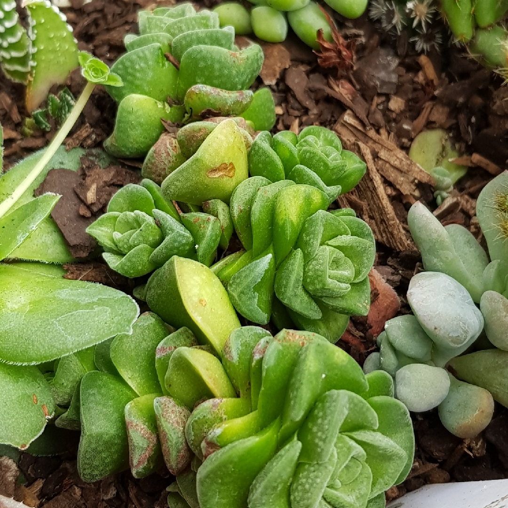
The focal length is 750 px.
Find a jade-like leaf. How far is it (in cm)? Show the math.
Location: (103, 425)
Endpoints: (100, 478), (105, 374)
Apparent size = √((105 - 100)² + (478 - 374)²) = 104 px
Real size ≈ 2.1 cm
Depth = focal length × real size / apparent size = 750 × 2.1 / 104 = 15.1 cm
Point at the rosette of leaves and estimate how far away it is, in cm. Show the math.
Location: (297, 257)
Endpoints: (234, 190), (349, 315)
Apparent size = √((349 - 234)² + (315 - 190)²) = 170 px
Real size ≈ 3.6 cm
Depth = focal length × real size / apparent size = 750 × 3.6 / 170 = 15.9 cm
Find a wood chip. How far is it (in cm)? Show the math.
Location: (372, 186)
Endpoints: (347, 111), (392, 248)
Apparent size = √((392 - 347)² + (248 - 111)²) = 144 px
Real size ≈ 3.9 cm
Depth = focal length × real size / apparent size = 750 × 3.9 / 144 = 20.3 cm
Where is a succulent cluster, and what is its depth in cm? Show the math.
Location: (259, 217)
Endpoints: (125, 186), (373, 260)
Apparent size = √((373 - 125)² + (260 - 186)²) = 259 px
Real size ≈ 5.6 cm
Depth = focal length × real size / apparent size = 750 × 5.6 / 259 = 16.2 cm
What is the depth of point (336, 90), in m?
0.216
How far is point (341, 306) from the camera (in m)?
0.157
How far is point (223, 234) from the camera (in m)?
0.166
